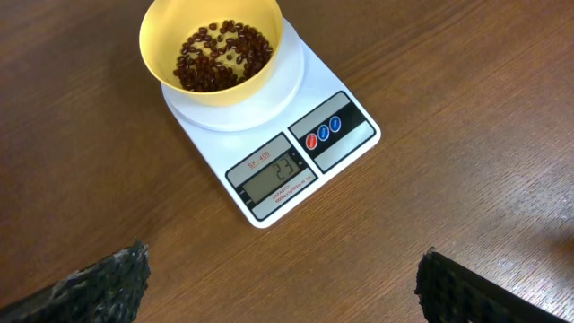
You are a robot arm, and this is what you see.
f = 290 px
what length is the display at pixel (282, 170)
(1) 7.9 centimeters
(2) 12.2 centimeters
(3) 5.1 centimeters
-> 3
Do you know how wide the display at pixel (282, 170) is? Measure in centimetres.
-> 2.1 centimeters.
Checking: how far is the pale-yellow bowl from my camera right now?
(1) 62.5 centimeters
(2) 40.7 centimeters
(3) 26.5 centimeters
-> 3
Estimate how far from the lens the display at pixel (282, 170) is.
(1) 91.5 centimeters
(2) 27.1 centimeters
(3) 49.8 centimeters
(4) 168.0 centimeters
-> 2
